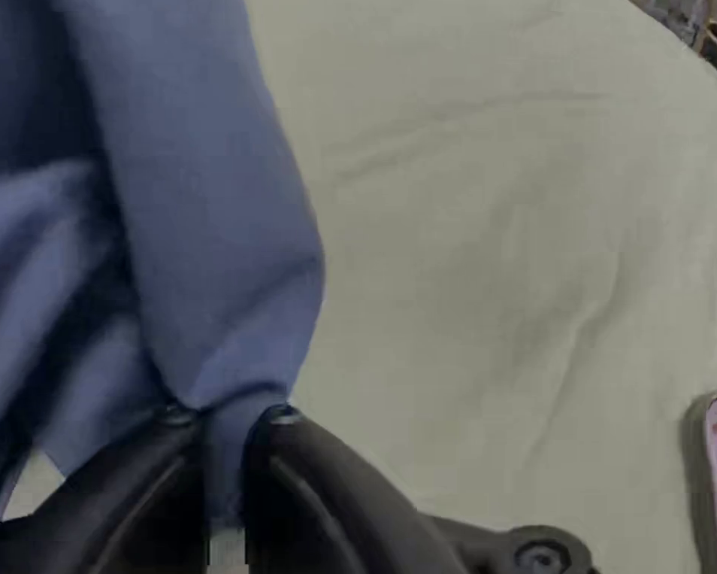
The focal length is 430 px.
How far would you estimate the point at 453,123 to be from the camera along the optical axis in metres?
0.216

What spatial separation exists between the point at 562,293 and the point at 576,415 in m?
0.050

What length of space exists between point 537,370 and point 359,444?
0.070 m

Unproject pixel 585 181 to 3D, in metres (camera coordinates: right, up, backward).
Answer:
(0.126, 0.049, -0.214)

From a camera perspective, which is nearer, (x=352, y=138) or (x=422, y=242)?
(x=422, y=242)

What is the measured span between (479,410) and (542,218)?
97 mm

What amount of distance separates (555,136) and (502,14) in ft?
0.599

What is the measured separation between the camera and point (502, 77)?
10.07 inches

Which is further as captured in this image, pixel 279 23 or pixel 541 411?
pixel 279 23

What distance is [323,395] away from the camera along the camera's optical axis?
0.131m

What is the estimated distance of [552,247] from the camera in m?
0.183

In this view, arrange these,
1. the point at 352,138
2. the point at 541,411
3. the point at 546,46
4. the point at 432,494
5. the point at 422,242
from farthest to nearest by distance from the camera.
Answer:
the point at 546,46 > the point at 352,138 > the point at 422,242 > the point at 541,411 > the point at 432,494

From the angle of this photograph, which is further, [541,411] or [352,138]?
[352,138]

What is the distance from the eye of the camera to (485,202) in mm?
188

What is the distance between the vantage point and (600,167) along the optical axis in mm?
225

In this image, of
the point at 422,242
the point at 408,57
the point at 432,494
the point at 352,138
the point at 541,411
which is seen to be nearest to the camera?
the point at 432,494

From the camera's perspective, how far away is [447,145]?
0.205 meters

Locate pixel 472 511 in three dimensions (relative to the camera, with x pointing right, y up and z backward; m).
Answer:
(0.038, -0.068, -0.122)

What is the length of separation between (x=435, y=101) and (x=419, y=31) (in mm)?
94

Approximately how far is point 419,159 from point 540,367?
0.105m

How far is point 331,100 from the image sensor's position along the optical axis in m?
0.209

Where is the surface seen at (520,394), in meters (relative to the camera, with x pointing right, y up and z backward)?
(0.058, -0.038, -0.145)

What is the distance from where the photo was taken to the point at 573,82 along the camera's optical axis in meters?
0.278
